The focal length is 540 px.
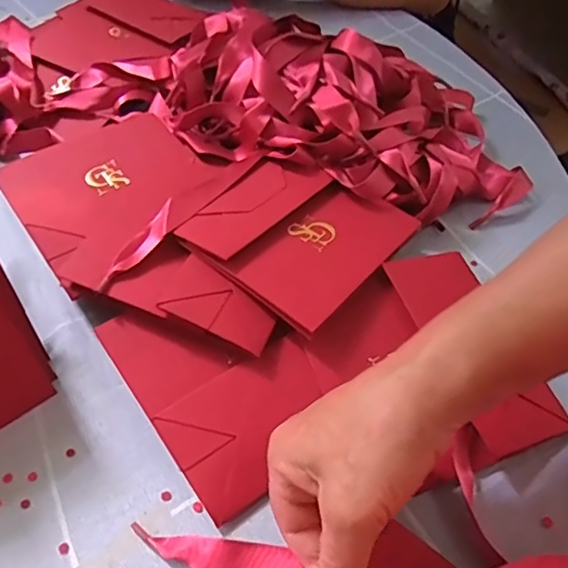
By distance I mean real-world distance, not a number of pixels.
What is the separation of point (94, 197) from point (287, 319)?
187mm

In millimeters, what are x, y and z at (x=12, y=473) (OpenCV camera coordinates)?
(-155, 109, 311)

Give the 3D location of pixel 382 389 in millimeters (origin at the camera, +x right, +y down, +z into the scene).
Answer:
(43, 45, 234)

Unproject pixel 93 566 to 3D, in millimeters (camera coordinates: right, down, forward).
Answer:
(-98, 146, 280)

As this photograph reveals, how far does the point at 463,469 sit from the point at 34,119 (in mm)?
480

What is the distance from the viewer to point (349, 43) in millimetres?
464

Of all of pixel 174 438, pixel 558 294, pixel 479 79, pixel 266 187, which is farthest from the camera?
pixel 479 79

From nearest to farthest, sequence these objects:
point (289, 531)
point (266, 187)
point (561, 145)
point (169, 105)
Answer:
point (289, 531) → point (266, 187) → point (169, 105) → point (561, 145)

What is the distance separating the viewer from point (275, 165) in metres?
0.421

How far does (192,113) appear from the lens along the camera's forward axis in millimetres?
457

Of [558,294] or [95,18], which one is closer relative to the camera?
[558,294]

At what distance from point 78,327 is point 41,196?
11.2 cm

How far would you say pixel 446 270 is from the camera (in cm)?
38.4

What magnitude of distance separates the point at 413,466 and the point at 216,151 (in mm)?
319

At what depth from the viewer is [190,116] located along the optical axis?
458 millimetres

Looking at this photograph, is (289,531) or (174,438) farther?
(174,438)

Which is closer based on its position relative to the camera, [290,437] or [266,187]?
[290,437]

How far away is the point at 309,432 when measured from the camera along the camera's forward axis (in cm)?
24.2

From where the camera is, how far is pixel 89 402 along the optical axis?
340 millimetres

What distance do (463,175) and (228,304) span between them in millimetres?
229

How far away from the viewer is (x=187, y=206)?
1.227 feet

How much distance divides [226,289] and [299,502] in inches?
5.62

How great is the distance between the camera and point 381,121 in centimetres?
46.5
